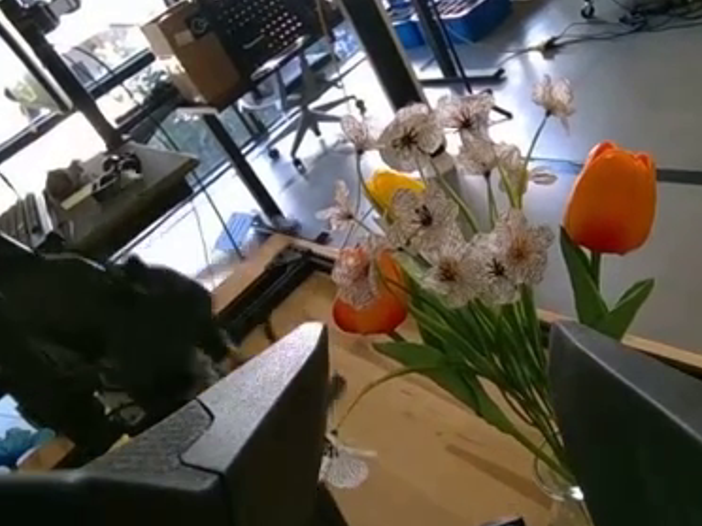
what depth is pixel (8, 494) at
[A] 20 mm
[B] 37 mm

[B] 37 mm

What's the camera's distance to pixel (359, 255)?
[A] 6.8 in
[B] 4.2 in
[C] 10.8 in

[C] 10.8 in

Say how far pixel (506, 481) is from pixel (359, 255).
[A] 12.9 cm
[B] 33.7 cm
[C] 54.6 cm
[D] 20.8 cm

[B] 33.7 cm

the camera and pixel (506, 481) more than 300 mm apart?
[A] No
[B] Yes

[B] Yes

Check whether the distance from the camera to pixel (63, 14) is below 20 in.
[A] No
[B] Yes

[A] No

